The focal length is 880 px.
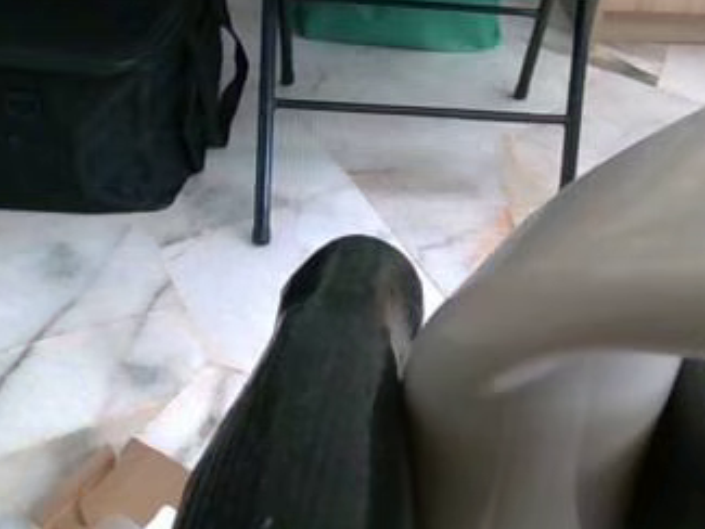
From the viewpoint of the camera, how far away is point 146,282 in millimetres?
1077

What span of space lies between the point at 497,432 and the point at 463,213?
116.2 cm

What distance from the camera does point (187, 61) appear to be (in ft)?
3.70

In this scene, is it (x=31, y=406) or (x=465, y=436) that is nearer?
(x=465, y=436)

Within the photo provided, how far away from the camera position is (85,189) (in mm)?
1131

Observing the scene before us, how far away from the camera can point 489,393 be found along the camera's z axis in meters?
0.06

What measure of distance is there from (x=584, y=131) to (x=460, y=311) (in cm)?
138.5

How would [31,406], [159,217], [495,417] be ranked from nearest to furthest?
[495,417]
[31,406]
[159,217]

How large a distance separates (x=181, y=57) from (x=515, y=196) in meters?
0.50

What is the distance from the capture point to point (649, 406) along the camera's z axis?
6.6cm

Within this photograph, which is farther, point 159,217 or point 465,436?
point 159,217

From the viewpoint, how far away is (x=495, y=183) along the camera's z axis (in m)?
1.27

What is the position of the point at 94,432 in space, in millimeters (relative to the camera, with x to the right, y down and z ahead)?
(-266, 173, 913)

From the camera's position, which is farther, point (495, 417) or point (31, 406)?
point (31, 406)

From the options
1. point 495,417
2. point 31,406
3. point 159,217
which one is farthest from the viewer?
point 159,217

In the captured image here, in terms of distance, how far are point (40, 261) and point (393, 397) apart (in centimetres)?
109.1

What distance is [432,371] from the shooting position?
0.07m

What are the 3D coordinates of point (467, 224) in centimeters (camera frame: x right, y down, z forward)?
(15.9, -5.6, 119.6)

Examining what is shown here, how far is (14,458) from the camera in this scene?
34.84 inches

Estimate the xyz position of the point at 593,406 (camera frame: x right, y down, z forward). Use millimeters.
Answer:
(18, 10, 64)

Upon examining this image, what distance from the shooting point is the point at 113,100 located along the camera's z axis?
1046 millimetres

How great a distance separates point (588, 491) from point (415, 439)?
0.049ft
